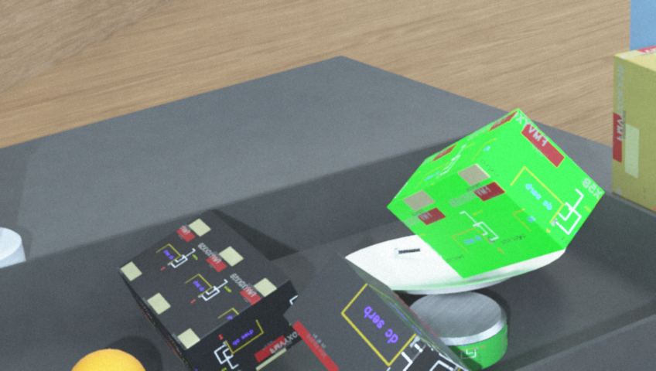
Estimate the camera's range to the can seen at [466, 325]. Round it. Spell it out.

eighty-seven centimetres

Let me know the depth of the box seen at [497, 198]. Round it. Spell it out.

eighty centimetres

what depth is the spot at pixel [589, 261] at
Round it. Spell it out.

one hundred three centimetres

Of the spot at pixel [578, 243] and the spot at pixel [212, 347], which has the smaller depth?

the spot at pixel [212, 347]

From the camera's point of view, how much farther is the spot at pixel [632, 160] than the spot at pixel [626, 354]? Round it. Spell it out.

twenty-one centimetres

How far does the spot at pixel [589, 261] sit from the box seen at [497, 198]? Round it. Spell it out.

twenty-six centimetres

